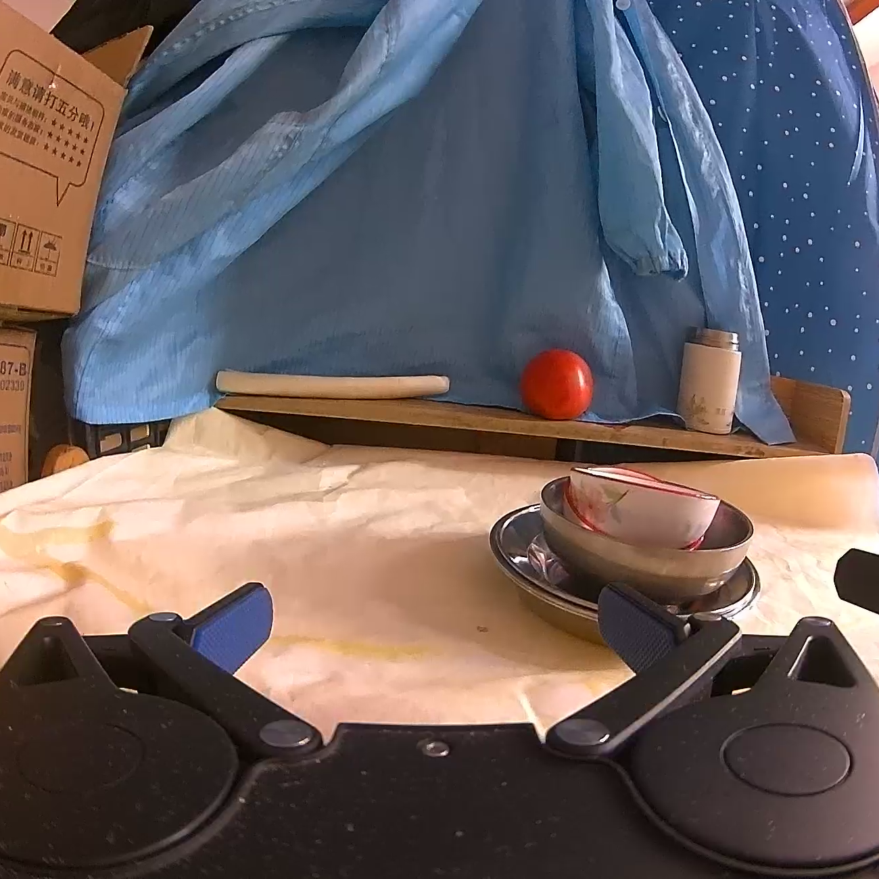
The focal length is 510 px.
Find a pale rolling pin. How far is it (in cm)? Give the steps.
Position in the image: (330, 383)
Edge pixels: (215, 383), (447, 389)
Size in pixels = √((447 − 215)² + (389 − 383)²) = 232 px
True size ≈ 23.9 cm
Depth = focal length × true size ÷ size in pixels = 510 × 23.9 ÷ 232 = 52.5 cm
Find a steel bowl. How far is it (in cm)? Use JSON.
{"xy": [646, 560], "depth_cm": 22.5}
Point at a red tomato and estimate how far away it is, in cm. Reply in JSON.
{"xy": [557, 383], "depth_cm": 46.0}
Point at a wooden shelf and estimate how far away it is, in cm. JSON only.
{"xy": [497, 423], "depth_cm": 46.7}
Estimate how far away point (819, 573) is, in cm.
30.2
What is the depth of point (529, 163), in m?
0.450
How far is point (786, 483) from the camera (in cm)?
42.4
